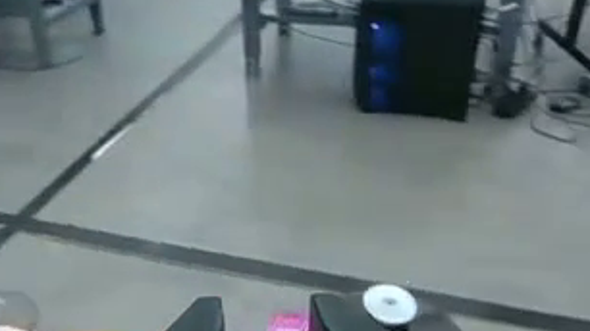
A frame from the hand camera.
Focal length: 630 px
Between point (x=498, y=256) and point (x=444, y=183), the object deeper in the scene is point (x=444, y=183).
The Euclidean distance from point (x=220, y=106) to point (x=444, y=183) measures 1.10 m.
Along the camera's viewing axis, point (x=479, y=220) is 2.15 m out.
